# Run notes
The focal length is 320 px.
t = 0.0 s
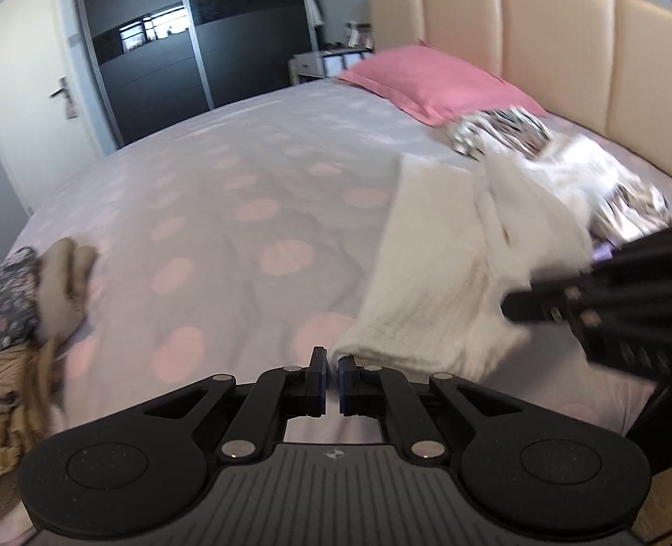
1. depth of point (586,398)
23.3 cm
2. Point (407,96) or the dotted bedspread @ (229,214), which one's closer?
the dotted bedspread @ (229,214)
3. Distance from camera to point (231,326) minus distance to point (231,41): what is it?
-152.8 cm
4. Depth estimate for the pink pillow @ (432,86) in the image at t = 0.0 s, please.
86.6 cm
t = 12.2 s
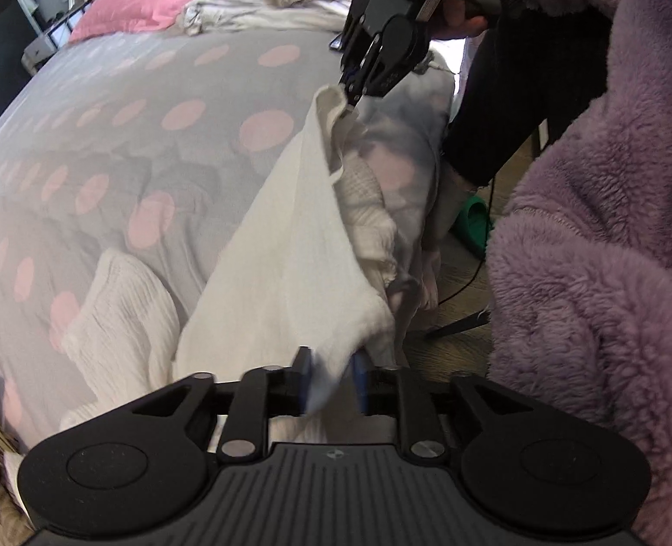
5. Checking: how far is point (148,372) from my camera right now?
27.3 cm
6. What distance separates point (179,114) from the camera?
42.6 cm
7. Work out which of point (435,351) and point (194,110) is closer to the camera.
point (194,110)
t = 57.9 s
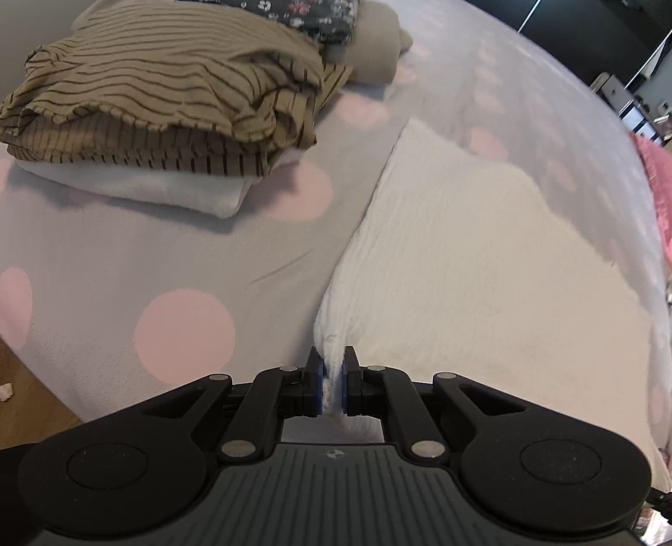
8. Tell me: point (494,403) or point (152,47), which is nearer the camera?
point (494,403)
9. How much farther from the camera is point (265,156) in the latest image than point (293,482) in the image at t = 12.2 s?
16.5 cm
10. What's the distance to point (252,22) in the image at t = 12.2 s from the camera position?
49.6 cm
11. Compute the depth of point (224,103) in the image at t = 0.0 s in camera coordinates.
215.8 cm
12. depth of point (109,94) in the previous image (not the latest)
53.2 cm
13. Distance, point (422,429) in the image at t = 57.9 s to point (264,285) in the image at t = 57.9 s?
18.5 cm
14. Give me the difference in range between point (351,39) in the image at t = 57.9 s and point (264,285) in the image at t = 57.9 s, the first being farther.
8.7 cm
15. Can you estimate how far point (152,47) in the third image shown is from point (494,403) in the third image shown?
30.9 cm
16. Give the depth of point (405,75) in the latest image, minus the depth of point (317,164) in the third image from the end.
-25.2 cm
